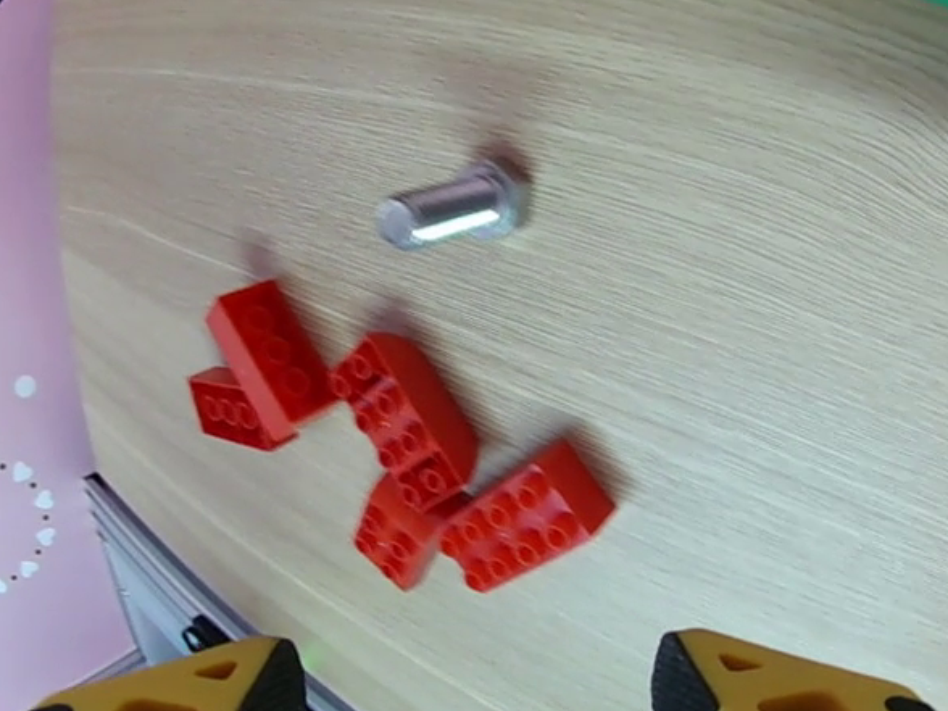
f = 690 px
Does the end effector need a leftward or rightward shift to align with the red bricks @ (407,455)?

Left.

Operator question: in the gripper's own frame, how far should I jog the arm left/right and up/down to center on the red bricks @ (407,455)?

Left: 25mm, down: 67mm.

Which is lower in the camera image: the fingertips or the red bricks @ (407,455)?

The fingertips.

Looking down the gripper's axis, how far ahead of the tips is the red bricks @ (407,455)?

Around 140mm.

